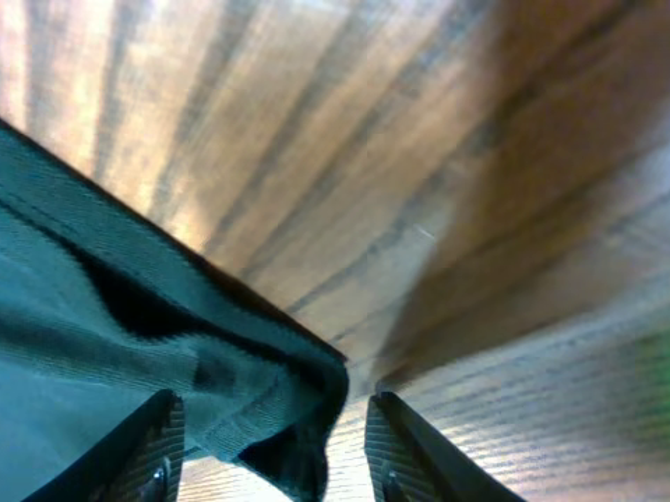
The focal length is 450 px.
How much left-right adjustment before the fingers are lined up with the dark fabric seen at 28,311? left by 6.2 cm
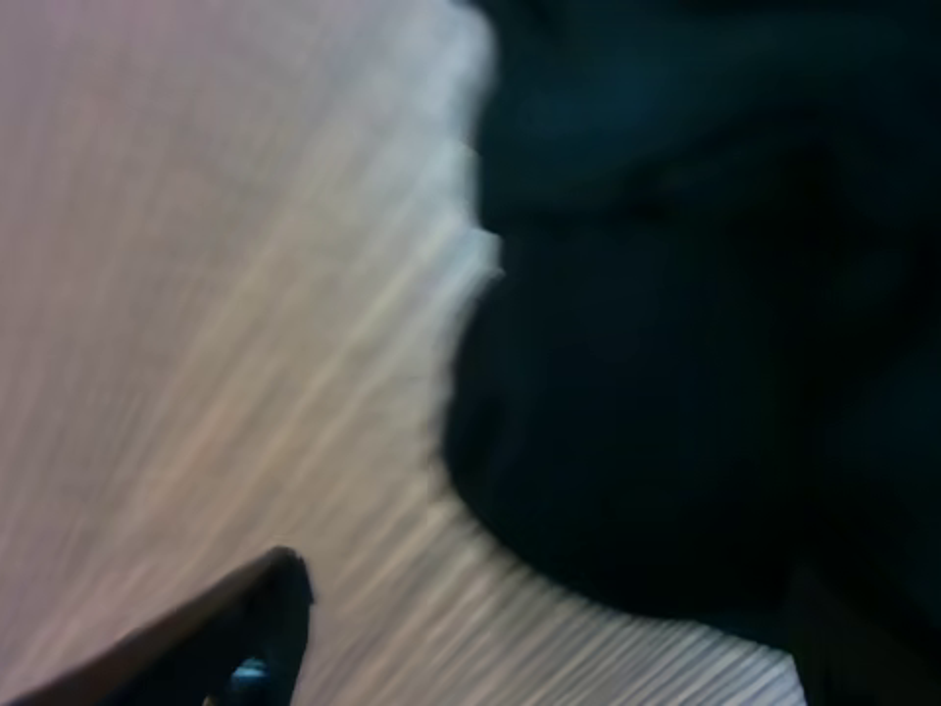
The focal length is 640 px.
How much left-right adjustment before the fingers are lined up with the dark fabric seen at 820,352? right by 4.8 cm
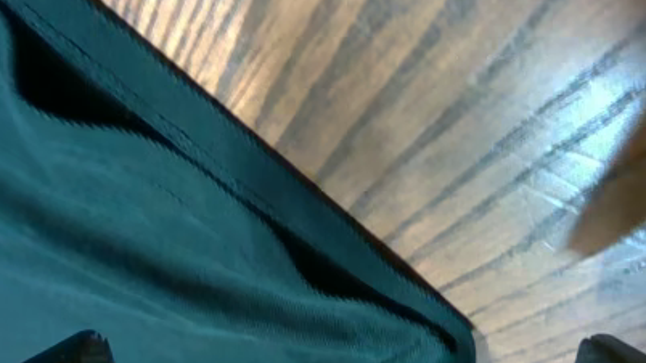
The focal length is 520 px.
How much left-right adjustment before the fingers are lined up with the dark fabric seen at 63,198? left by 8.3 cm
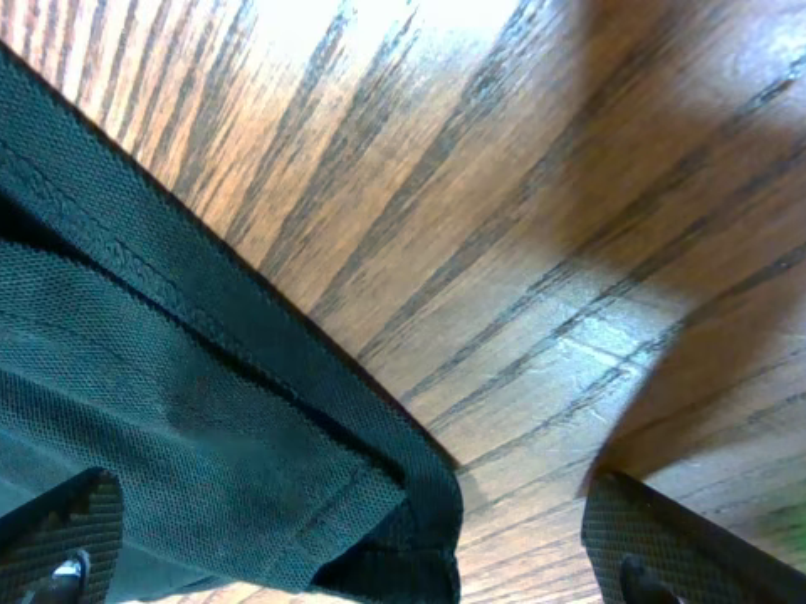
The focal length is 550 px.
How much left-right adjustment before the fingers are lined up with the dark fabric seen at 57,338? left by 5.6 cm
